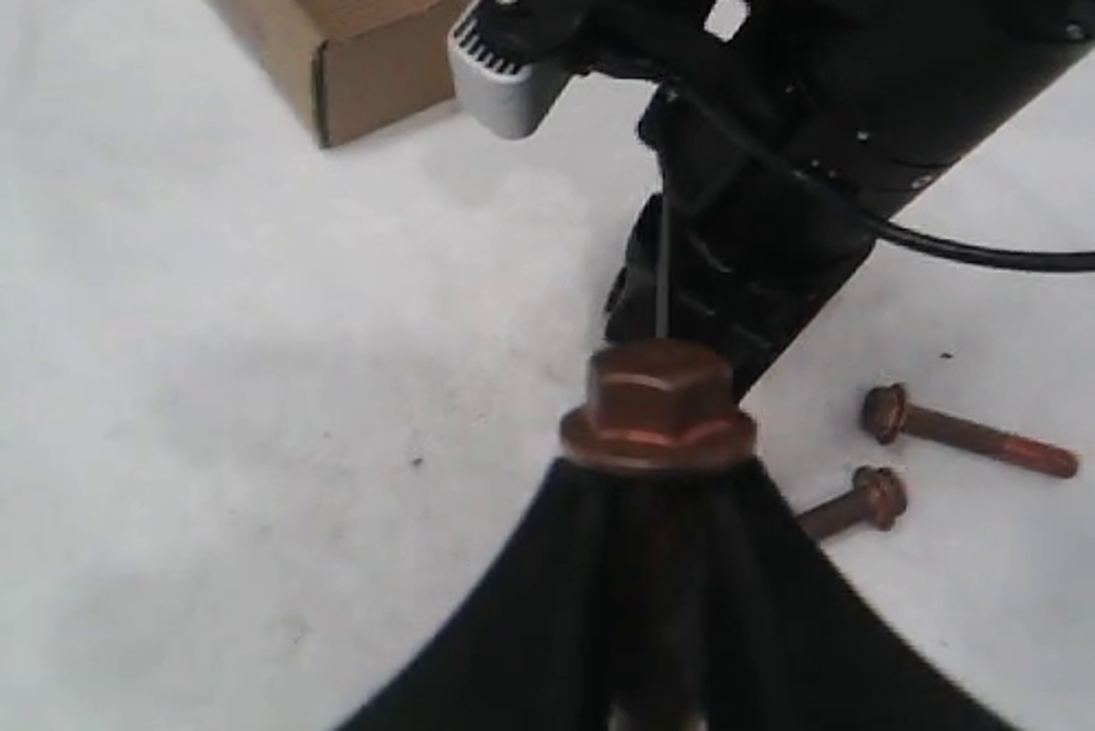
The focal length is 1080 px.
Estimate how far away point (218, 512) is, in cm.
30.1
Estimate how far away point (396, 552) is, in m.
0.30
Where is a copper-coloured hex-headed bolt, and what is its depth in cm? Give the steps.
Pixel: (657, 411)
Edge pixels: (578, 407), (738, 407)
Apparent size = 738 − 578 = 160 px
Physical size ≈ 1.7 cm
Depth = focal length × physical size ÷ apparent size = 1080 × 1.7 ÷ 160 = 11.5 cm
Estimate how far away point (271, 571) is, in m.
0.29
